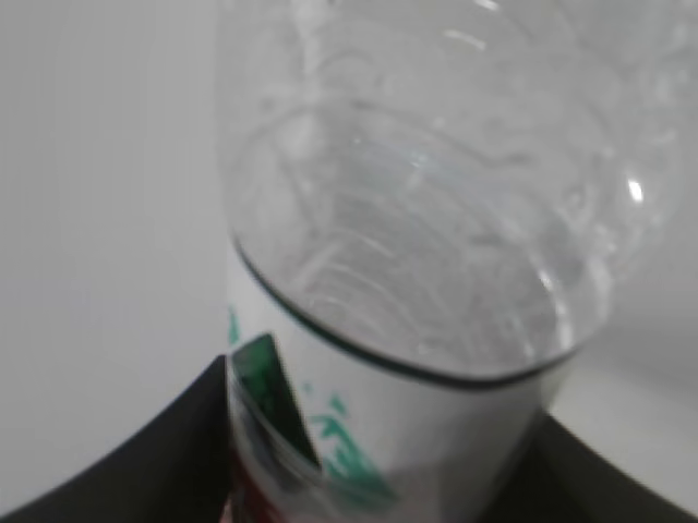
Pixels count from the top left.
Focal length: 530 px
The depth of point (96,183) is 0.281 metres.
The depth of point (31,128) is 0.286 metres.
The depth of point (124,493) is 0.070 metres.
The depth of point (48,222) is 0.275 metres.
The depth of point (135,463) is 0.077 metres.
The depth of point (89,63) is 0.296 metres.
